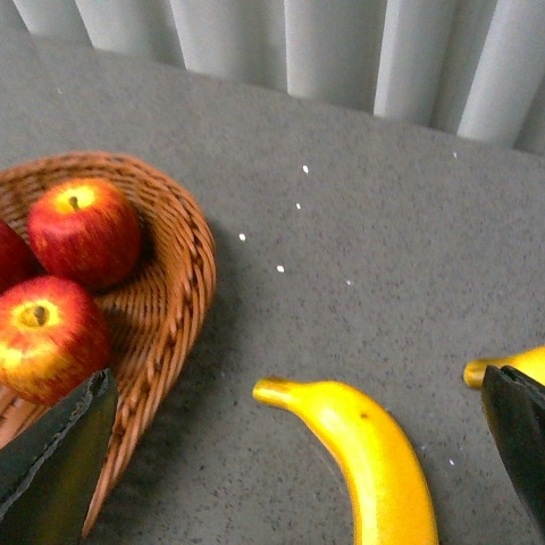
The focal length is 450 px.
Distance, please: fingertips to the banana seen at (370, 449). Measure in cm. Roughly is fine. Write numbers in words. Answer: fifteen centimetres
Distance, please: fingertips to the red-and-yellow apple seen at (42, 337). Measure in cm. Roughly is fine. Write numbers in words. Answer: nineteen centimetres
